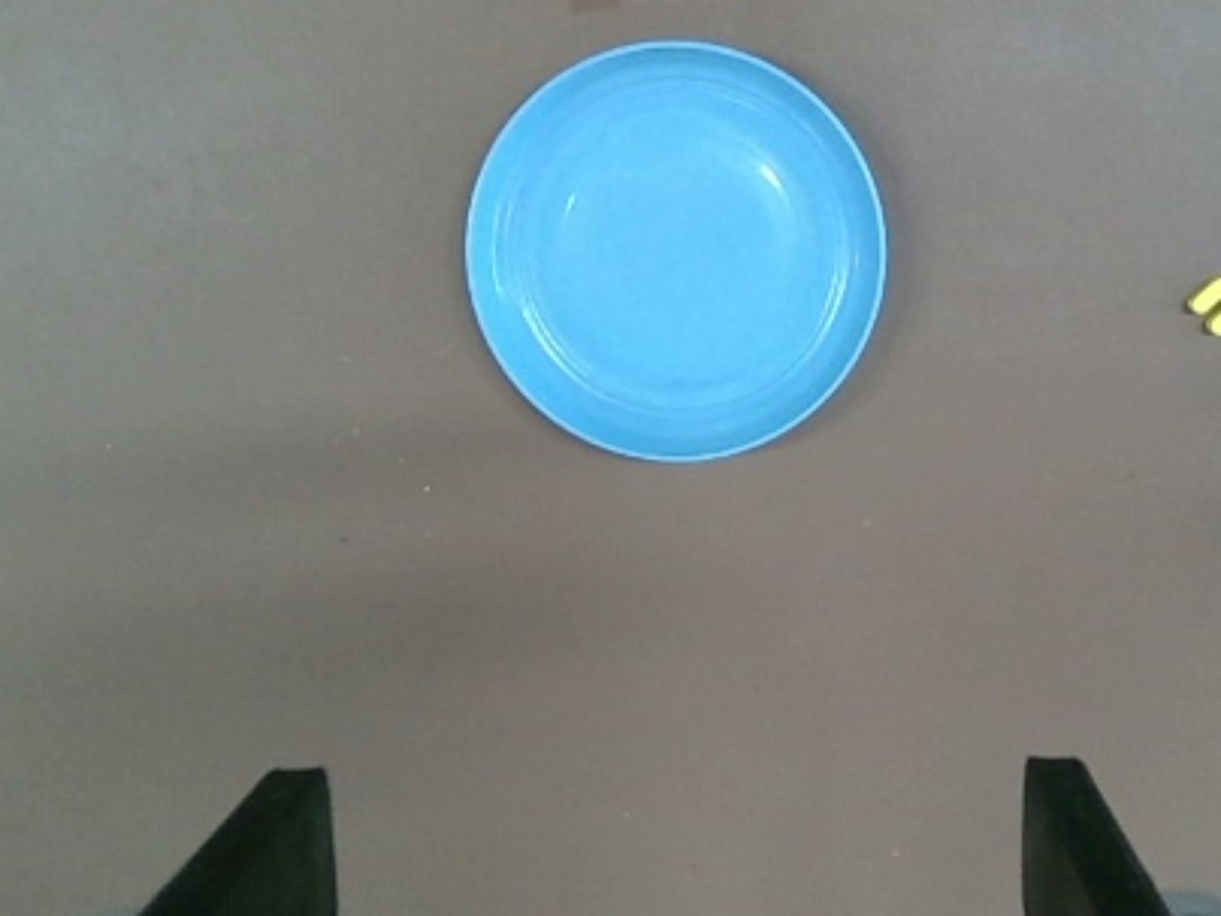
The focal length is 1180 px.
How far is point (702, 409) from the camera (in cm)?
57.6
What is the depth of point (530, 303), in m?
0.568
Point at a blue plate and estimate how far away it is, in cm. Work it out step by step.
Location: (681, 252)
Endpoints: (463, 252), (887, 252)
Span in the image = 887 - 463 = 424 px
Real span ≈ 20.1 cm
Distance from the camera = focal length · real span / span in the image = 1180 · 20.1 / 424 = 55.9 cm
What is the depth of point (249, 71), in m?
0.566
